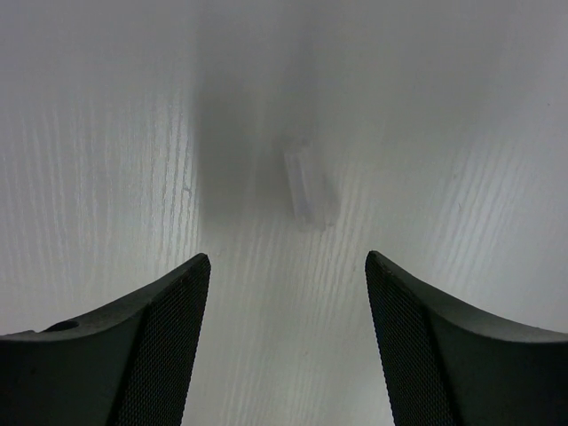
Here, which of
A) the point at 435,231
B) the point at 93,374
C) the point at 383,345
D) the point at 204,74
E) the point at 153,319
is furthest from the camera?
the point at 435,231

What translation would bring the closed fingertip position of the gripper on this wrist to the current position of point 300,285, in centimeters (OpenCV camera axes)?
(0.8, 2.0, 4.1)

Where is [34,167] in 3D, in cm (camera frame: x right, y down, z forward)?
(-11.5, -2.1, 15.6)

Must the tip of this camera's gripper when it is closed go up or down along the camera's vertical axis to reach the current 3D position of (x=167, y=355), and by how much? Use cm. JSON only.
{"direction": "down", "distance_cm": 2.1}

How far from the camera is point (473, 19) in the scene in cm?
14.9

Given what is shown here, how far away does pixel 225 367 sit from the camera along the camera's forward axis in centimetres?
20.8

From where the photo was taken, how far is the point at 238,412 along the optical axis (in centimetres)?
22.3

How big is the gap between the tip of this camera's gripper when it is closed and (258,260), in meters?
0.037

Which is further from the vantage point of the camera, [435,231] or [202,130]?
[435,231]

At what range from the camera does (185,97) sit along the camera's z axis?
5.93 inches

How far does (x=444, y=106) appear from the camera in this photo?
0.162m

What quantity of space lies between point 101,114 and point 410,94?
13.8cm

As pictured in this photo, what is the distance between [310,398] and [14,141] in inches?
8.44

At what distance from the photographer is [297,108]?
156mm

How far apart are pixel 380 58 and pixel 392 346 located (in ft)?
0.387

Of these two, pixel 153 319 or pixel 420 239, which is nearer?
pixel 153 319

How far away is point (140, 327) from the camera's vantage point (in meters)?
0.081

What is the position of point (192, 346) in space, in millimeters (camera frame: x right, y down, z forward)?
(-34, 46, 121)

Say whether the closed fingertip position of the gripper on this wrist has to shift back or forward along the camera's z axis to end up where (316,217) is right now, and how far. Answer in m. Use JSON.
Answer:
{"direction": "forward", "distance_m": 0.028}

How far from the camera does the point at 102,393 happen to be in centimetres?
6.6

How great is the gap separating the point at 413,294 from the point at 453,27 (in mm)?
122

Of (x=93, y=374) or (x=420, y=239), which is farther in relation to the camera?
(x=420, y=239)

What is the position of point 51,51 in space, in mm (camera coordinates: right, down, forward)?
(-96, -66, 140)

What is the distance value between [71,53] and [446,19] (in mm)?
158

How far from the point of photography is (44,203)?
0.533 feet

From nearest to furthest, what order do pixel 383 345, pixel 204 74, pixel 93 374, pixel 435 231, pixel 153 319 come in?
1. pixel 93 374
2. pixel 153 319
3. pixel 383 345
4. pixel 204 74
5. pixel 435 231

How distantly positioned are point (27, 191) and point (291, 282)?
13.5 centimetres
